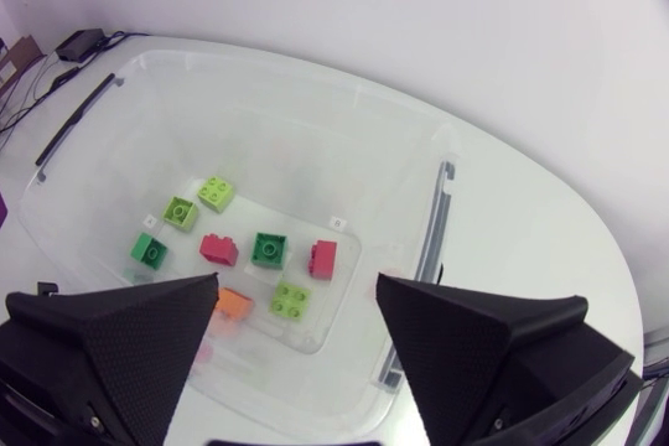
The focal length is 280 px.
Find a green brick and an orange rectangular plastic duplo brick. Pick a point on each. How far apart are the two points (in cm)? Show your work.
Green brick: pixel (217, 192), depth: about 31.3 cm
Orange rectangular plastic duplo brick: pixel (233, 304), depth: about 24.3 cm
Difference across the image: about 11.1 cm
Depth difference = 31.3 - 24.3 = 7.0 cm
Straight-line distance = sqrt(difference across the image^2 + depth difference^2) = sqrt(11.1^2 + 7.0^2) = 13.1 cm
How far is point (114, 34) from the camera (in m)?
0.577
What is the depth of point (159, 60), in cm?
20.2
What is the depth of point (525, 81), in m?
0.280
